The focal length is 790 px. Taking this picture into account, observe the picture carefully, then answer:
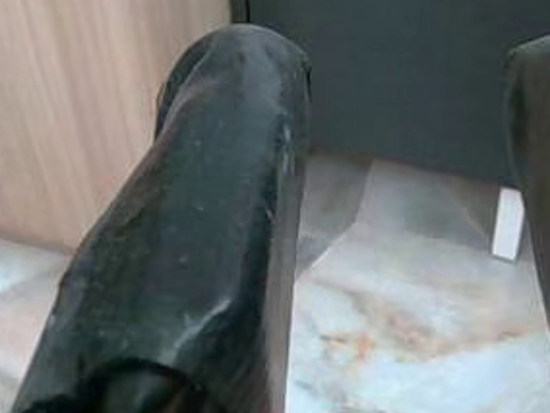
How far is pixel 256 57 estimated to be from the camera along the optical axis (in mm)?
81

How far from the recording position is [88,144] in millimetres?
920

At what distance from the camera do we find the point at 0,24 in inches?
33.58

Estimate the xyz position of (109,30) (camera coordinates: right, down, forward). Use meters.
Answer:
(-0.167, -0.181, 0.795)

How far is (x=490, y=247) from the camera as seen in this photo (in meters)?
1.141

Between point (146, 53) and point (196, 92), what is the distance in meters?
0.745

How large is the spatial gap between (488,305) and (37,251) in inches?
25.56

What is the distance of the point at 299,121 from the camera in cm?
8.0

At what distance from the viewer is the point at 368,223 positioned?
119.1cm

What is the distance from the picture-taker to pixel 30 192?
1.027m

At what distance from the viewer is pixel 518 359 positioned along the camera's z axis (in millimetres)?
996

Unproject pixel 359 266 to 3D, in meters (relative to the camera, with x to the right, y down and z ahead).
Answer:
(0.123, 0.083, 1.131)

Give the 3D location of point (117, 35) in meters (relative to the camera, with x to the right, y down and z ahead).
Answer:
(-0.160, -0.175, 0.796)

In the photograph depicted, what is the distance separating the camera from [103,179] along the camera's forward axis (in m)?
0.949
